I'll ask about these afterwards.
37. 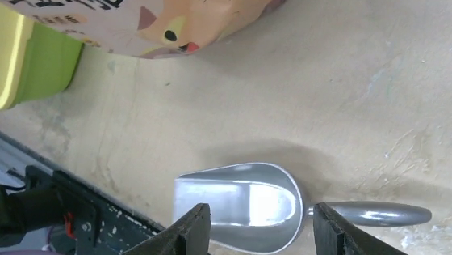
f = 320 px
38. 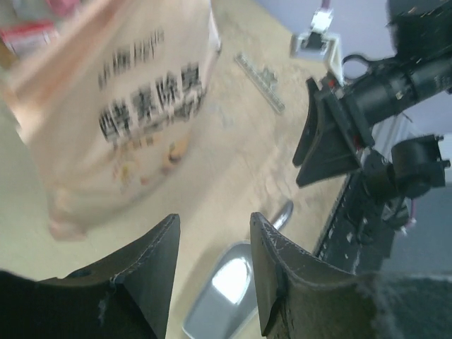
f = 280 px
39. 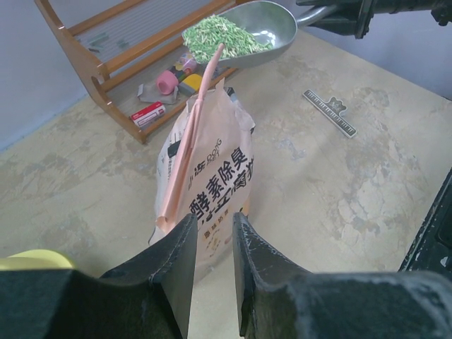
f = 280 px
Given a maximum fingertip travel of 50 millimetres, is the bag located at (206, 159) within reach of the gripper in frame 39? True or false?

false

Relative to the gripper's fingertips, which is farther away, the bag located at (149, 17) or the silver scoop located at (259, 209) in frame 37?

silver scoop

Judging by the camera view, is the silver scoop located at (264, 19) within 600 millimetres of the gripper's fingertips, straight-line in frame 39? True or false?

true

